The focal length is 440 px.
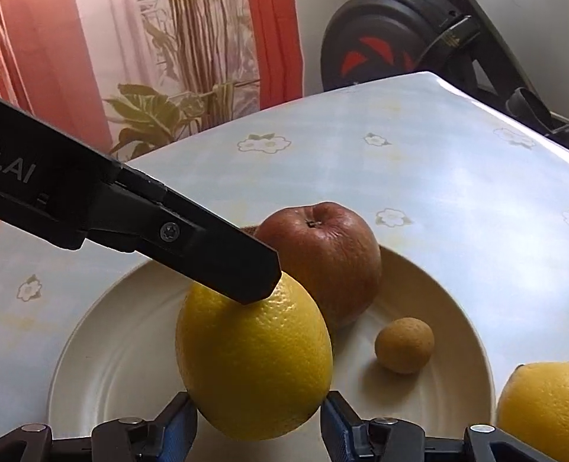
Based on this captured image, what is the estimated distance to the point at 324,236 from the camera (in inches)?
7.72

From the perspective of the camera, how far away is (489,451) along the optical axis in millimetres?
72

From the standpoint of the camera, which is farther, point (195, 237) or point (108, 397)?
point (108, 397)

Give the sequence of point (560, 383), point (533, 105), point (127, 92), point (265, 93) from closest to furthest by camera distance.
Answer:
point (560, 383)
point (533, 105)
point (127, 92)
point (265, 93)

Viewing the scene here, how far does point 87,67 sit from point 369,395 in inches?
25.14

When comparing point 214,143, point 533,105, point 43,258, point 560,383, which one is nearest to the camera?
point 560,383

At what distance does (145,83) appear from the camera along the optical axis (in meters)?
0.683

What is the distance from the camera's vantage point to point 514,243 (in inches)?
10.97

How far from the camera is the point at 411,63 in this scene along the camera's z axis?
90.1cm

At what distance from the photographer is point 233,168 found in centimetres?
36.6

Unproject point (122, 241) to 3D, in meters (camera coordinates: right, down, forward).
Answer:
(-0.036, 0.002, 0.094)

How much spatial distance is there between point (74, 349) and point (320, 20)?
3.890 ft

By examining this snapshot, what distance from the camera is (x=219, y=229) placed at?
11.2cm

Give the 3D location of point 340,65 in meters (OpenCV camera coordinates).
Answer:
(0.148, -0.434, 1.095)

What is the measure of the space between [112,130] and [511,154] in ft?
1.962

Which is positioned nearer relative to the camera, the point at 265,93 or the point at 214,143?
the point at 214,143

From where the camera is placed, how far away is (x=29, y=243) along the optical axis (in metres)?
0.311

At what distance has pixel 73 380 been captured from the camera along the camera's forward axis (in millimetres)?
185

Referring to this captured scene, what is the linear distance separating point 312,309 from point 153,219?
0.061 meters

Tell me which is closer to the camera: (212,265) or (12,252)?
(212,265)

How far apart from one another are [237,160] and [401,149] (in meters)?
0.143

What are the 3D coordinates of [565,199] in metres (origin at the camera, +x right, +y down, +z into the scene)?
(0.236, -0.035, 0.319)

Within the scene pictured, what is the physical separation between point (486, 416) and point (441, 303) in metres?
0.065
